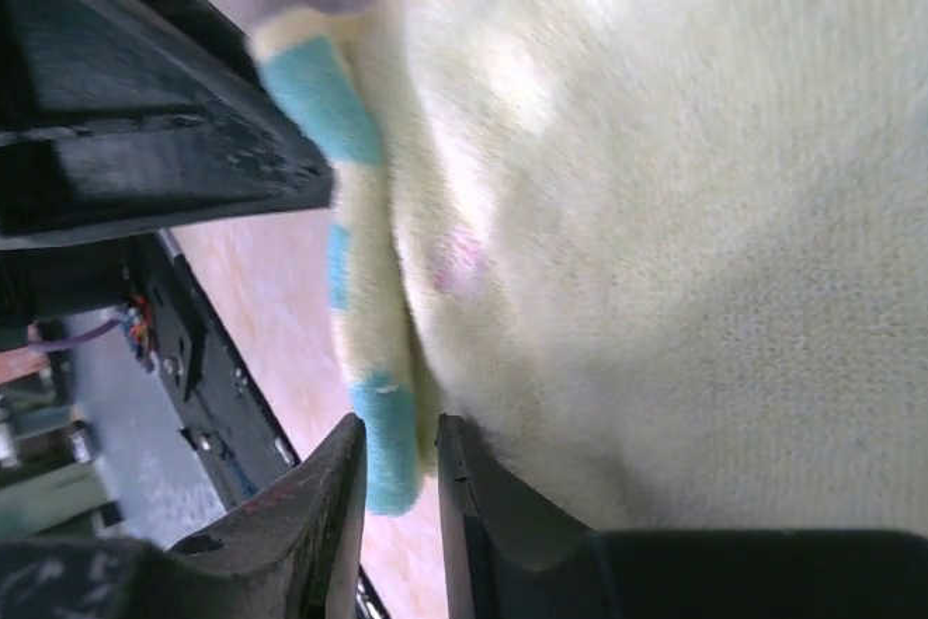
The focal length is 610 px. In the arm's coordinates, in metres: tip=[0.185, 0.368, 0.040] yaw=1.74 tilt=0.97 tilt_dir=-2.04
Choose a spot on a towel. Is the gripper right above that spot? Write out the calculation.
Towel: at (697, 253)
Where the gripper would land: (417, 419)
Offset right in the image ≈ 0.056 m
Offset up in the image ≈ 0.049 m
Image right, in the arm's axes = (cos(yaw), sin(yaw)) = (cos(1.74), sin(1.74)) = (-0.168, 0.986)
Image up, in the arm's axes = (-sin(yaw), cos(yaw)) = (-0.986, -0.168)
Move = offset right * image right + offset up * image up = 0.056 * (-0.168, 0.986) + 0.049 * (-0.986, -0.168) = (-0.058, 0.047) m
New position = tip + move = (0.185, 0.368) + (-0.058, 0.047) = (0.127, 0.415) m
Length of the move = sqrt((-0.058)^2 + 0.047^2) = 0.075 m
Lined up (within 0.02 m)? 0.075 >= 0.02, so no
